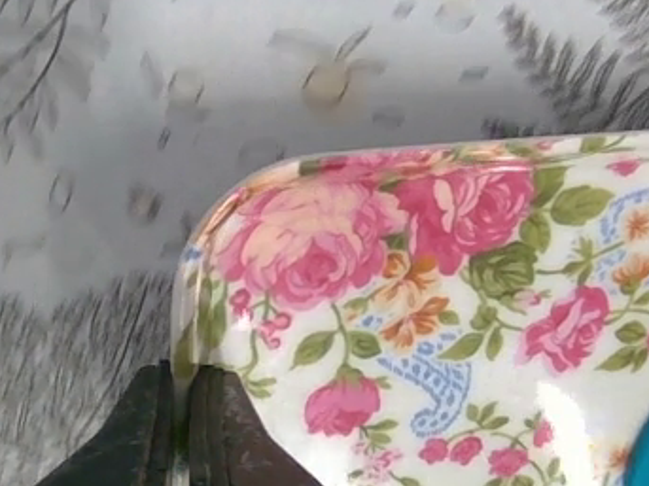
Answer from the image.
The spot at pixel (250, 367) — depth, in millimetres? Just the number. 154
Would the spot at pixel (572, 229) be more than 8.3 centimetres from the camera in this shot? yes
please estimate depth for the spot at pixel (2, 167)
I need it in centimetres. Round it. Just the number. 14
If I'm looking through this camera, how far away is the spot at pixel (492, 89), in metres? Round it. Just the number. 0.17
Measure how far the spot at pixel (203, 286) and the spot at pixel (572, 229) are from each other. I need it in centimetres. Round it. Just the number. 8
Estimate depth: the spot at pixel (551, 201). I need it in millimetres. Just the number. 166
